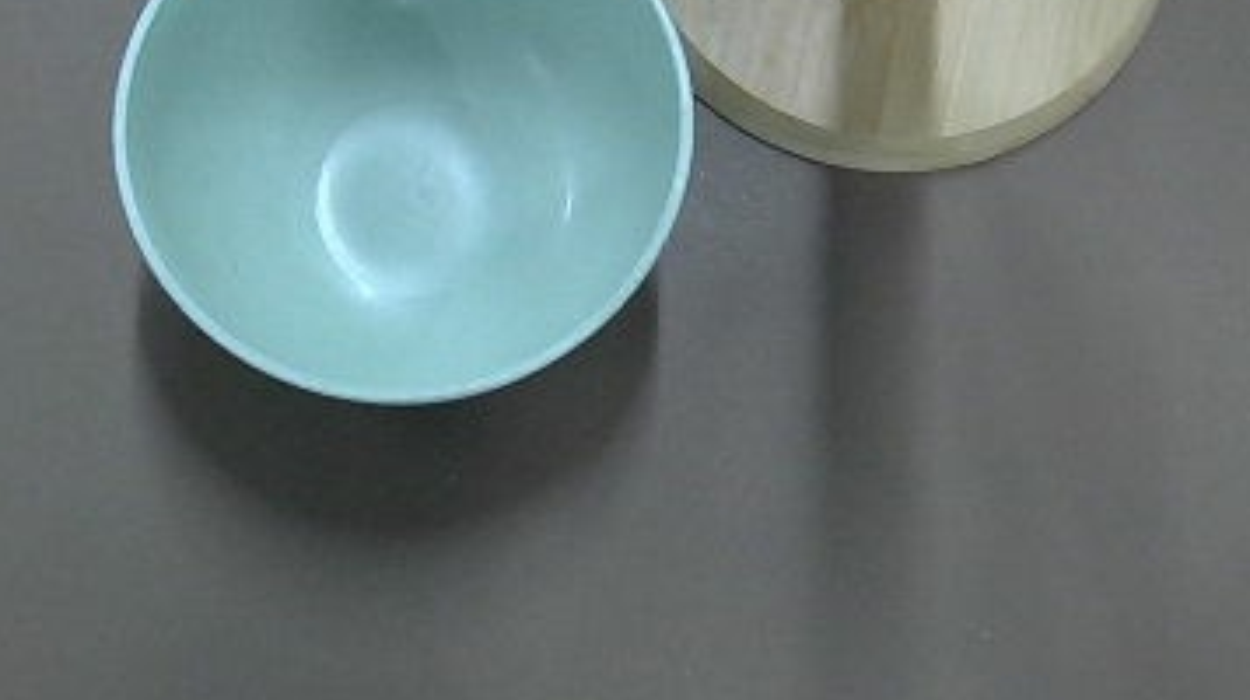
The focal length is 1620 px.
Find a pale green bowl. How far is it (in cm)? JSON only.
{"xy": [407, 103], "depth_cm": 42.3}
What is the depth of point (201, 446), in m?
0.419
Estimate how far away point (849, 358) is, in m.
0.419
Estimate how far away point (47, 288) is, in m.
0.427
